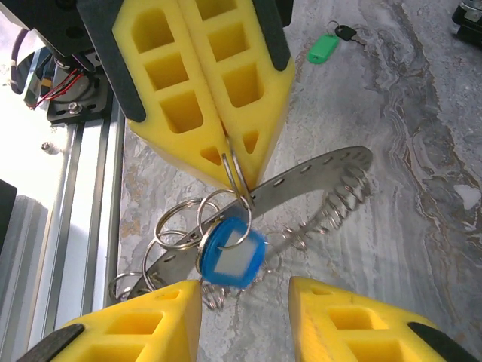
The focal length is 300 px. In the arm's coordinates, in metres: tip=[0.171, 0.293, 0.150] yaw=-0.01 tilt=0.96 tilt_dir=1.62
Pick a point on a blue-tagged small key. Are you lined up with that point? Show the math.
Blue-tagged small key: pixel (232, 255)
Going straight down, the gripper lands at: (261, 322)
Offset right in the image ~ -0.005 m
Offset up in the image ~ 0.014 m
Image right, in the arm's axes = (cos(yaw), sin(yaw)) = (cos(-0.01), sin(-0.01)) = (1.000, -0.010)
Image up, in the arm's axes = (-sin(yaw), cos(yaw)) = (0.010, 1.000)
Move = offset right * image right + offset up * image up = -0.005 * (1.000, -0.010) + 0.014 * (0.010, 1.000) = (-0.005, 0.014) m
Goal = tip + move = (0.171, 0.293) + (-0.005, 0.014) = (0.166, 0.307) m
Length of the move = sqrt((-0.005)**2 + 0.014**2) = 0.015 m
Lined up (within 0.02 m)? 0.015 < 0.02, so yes
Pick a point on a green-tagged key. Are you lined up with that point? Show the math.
Green-tagged key: pixel (324, 49)
Going straight down, the gripper lands at: (261, 322)
Offset right in the image ~ 0.081 m
Offset up in the image ~ 0.269 m
Image right, in the arm's axes = (cos(yaw), sin(yaw)) = (cos(-0.01), sin(-0.01)) = (1.000, -0.010)
Image up, in the arm's axes = (-sin(yaw), cos(yaw)) = (0.010, 1.000)
Move = offset right * image right + offset up * image up = 0.081 * (1.000, -0.010) + 0.269 * (0.010, 1.000) = (0.084, 0.268) m
Goal = tip + move = (0.171, 0.293) + (0.084, 0.268) = (0.255, 0.561) m
Length of the move = sqrt(0.084**2 + 0.268**2) = 0.281 m
Lined up (within 0.02 m)? 0.281 >= 0.02, so no
